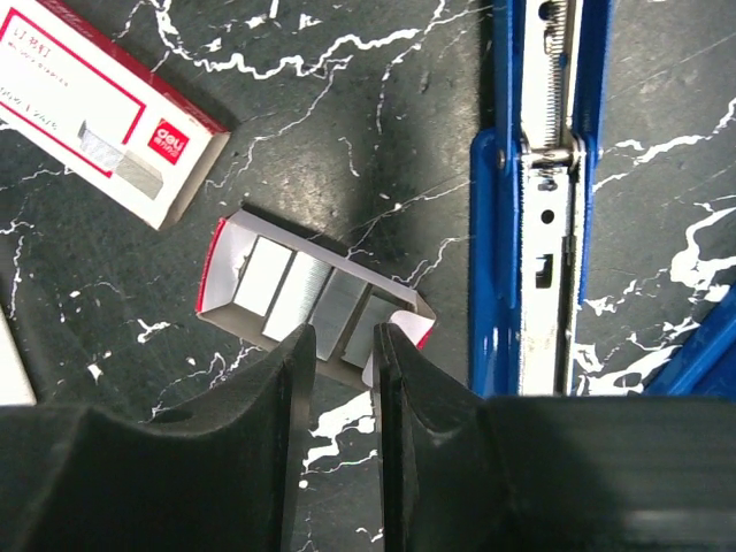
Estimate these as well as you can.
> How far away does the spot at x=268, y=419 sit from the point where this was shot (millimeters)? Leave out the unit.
75
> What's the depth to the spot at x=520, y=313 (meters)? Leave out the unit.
0.13
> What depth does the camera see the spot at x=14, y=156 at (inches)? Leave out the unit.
6
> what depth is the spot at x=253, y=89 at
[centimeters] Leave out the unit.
14
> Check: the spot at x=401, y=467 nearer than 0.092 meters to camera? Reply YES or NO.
YES.
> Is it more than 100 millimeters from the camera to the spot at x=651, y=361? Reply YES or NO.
YES.
